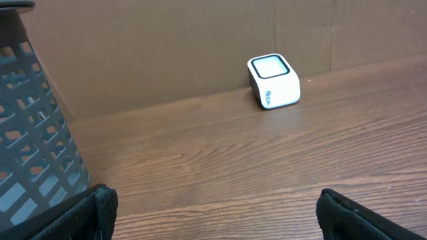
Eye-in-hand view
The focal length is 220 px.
Determine whether the grey slatted basket @ <33, 134> is within 30 centimeters of the end-effector fingertips.
Yes.

